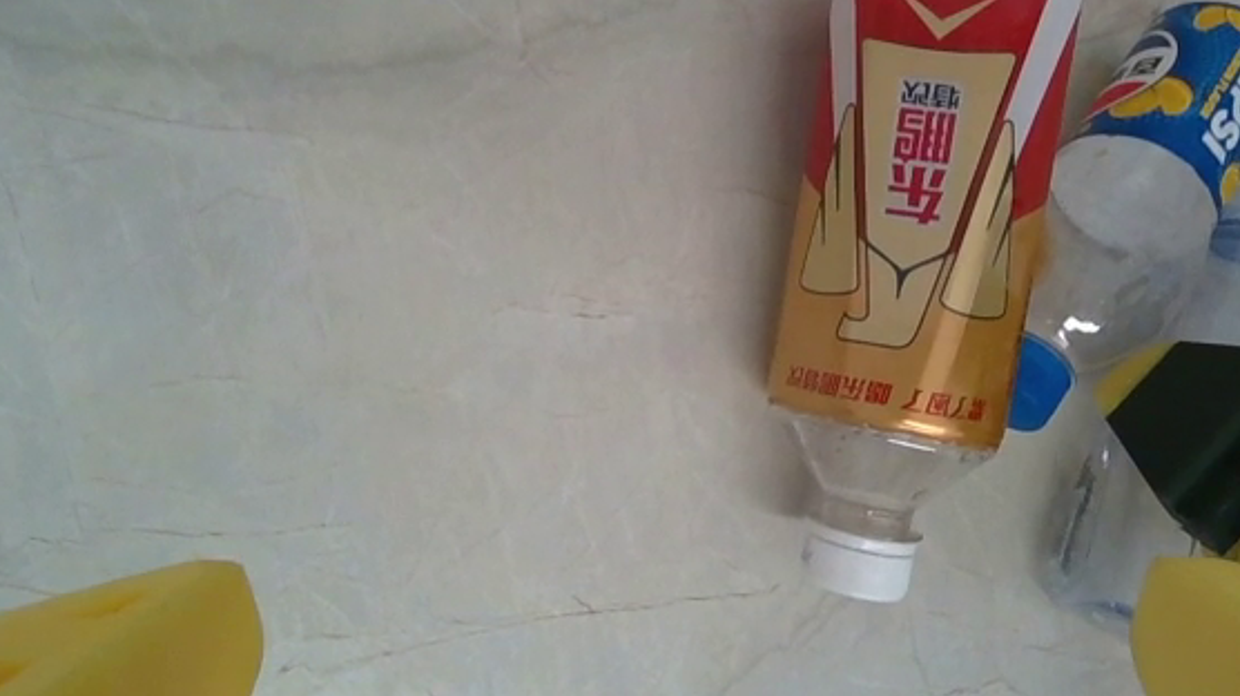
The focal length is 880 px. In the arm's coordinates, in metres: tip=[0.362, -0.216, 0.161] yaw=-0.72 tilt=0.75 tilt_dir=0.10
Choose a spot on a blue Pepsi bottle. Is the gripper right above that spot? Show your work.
Blue Pepsi bottle: at (1203, 105)
Where the gripper would land: (382, 454)
Error right in the image ≈ 0.245 m
Error up in the image ≈ 0.101 m
Image right, in the arm's axes = (cos(yaw), sin(yaw)) = (cos(-0.72), sin(-0.72)) = (0.752, -0.659)
Image up, in the arm's axes = (-sin(yaw), cos(yaw)) = (0.659, 0.752)
Move = error right × image right + error up × image up = 0.245 × (0.752, -0.659) + 0.101 × (0.659, 0.752) = (0.251, -0.086) m
Goal = tip + move = (0.362, -0.216) + (0.251, -0.086) = (0.613, -0.302) m
Length of the move = √(0.251² + (-0.086)²) = 0.265 m
Lined up (within 0.02 m)? 0.265 ≥ 0.02, so no
